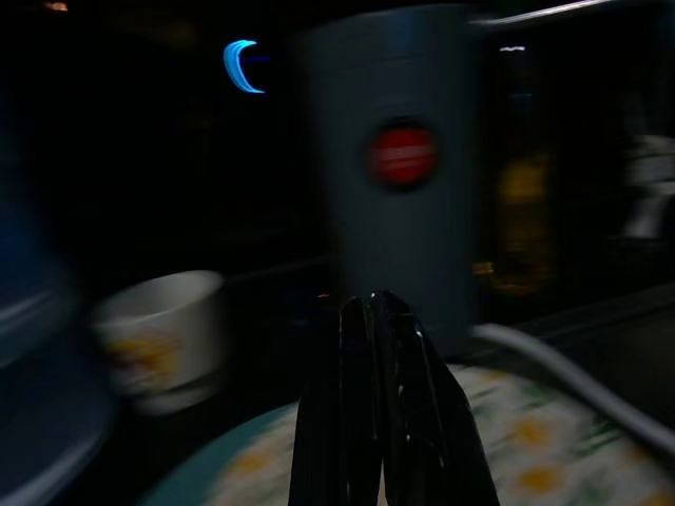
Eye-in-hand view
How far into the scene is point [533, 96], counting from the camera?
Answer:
33.8 cm
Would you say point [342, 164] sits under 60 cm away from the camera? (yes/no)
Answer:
yes
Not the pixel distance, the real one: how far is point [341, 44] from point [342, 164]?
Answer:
7.1 cm
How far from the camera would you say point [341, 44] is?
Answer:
24.9 cm
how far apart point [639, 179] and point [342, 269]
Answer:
32.4 cm
